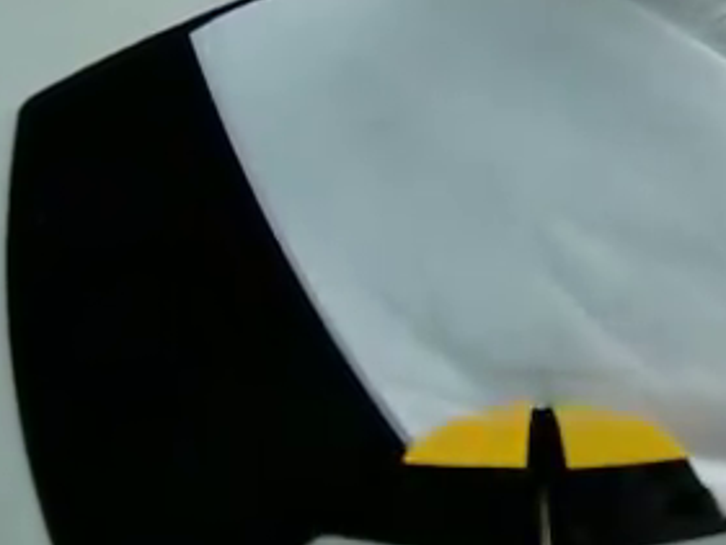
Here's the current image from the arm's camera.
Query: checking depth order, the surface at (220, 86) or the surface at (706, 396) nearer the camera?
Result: surface at (706, 396)
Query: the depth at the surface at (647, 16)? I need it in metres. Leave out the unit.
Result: 0.198
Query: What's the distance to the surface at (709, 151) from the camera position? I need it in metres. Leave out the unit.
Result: 0.154
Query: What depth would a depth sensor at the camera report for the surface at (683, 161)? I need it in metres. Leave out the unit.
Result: 0.155
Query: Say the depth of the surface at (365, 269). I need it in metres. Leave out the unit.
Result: 0.160
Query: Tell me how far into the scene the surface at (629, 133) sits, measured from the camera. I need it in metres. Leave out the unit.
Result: 0.166
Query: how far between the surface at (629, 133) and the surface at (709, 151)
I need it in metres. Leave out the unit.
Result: 0.029
